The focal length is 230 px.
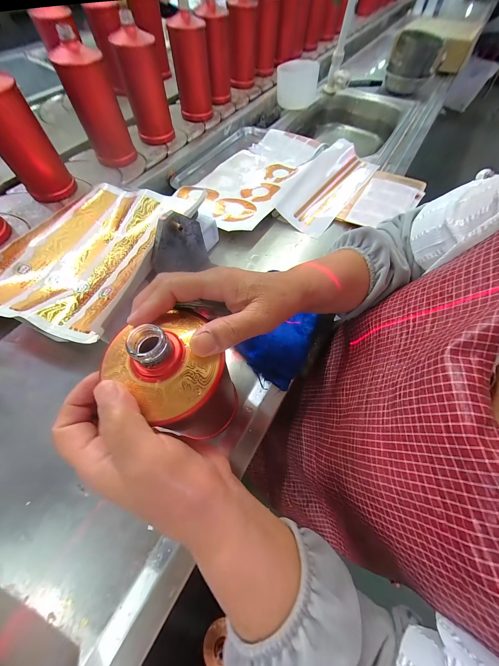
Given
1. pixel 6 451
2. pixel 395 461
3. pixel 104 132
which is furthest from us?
pixel 104 132

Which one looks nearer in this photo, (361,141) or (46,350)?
(46,350)

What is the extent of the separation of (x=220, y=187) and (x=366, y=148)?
66.7 centimetres

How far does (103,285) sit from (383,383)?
37.8 cm

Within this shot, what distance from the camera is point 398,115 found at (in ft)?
2.643

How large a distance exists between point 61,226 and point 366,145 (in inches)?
39.96

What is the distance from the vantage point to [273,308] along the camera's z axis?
0.572 ft

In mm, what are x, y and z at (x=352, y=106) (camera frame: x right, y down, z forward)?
(395, -868, 879)

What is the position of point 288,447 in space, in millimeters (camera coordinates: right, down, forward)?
(58, 171, 343)

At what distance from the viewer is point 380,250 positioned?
24.8 centimetres

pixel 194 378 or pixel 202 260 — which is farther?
pixel 202 260

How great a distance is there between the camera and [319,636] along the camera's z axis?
0.135 meters

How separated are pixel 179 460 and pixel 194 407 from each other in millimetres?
31

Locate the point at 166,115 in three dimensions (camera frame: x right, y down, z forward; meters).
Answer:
(-0.202, -0.529, 0.557)

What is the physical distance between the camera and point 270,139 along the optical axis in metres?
0.627

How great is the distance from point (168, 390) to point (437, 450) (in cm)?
18.6

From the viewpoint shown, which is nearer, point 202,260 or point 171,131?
point 202,260

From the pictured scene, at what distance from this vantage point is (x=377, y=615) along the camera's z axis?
0.575 ft

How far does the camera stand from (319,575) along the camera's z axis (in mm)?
161

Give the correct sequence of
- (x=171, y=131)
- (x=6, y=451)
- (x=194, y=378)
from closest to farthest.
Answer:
(x=194, y=378)
(x=6, y=451)
(x=171, y=131)

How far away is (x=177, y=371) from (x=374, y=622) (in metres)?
0.233

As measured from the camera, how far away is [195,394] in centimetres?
15.4

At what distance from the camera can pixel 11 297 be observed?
1.049 ft
